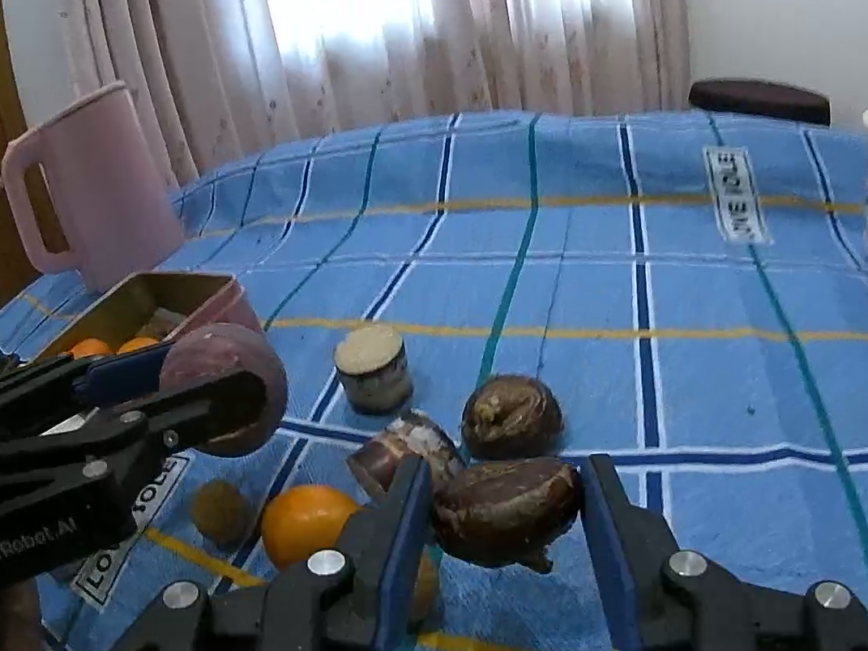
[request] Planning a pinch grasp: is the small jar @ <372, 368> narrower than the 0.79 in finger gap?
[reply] No.
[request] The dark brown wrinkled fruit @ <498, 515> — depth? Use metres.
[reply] Roughly 0.102 m from the viewpoint.
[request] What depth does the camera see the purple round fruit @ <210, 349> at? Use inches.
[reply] That's 5.8 in.
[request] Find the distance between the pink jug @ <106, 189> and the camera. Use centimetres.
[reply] 38.1 cm or so.
